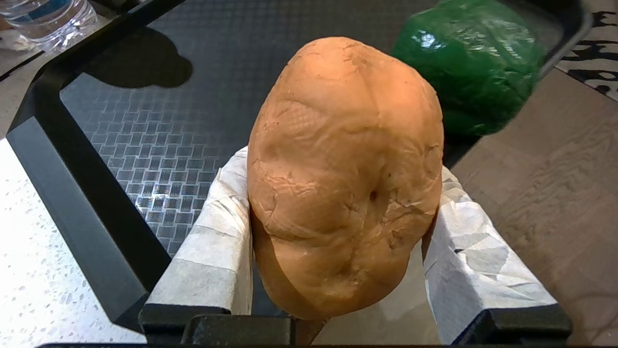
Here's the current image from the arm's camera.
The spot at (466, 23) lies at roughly eighteen centimetres from the camera.
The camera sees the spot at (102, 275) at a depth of twenty centimetres.
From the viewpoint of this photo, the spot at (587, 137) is one hundred seventeen centimetres away.
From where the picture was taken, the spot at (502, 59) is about eighteen centimetres away.
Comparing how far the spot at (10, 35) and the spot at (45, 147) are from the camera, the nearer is the spot at (45, 147).
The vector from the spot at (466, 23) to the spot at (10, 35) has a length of thirty-nine centimetres.
